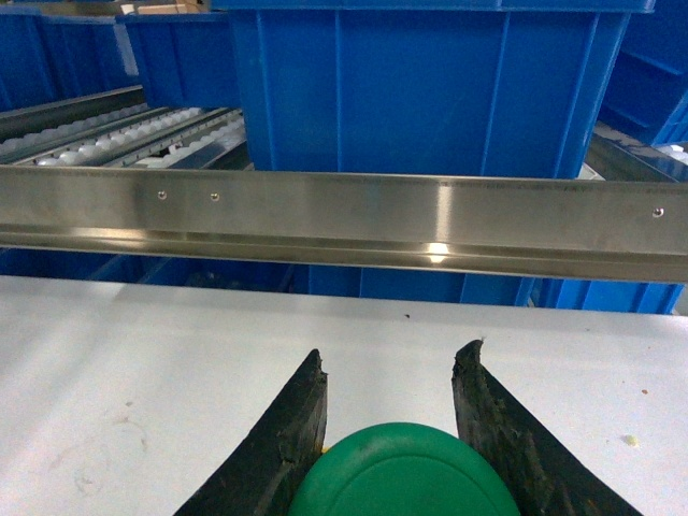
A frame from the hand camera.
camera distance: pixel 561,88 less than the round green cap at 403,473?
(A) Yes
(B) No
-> (B)
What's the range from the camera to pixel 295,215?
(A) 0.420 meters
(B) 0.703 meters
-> (A)
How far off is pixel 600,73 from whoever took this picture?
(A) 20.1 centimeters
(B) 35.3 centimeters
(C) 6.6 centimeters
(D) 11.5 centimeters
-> (B)
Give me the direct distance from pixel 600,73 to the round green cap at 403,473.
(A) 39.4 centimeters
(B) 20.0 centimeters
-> (A)
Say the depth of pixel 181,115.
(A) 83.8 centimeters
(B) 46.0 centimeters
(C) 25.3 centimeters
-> (A)
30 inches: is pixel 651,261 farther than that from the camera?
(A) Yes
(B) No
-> (B)
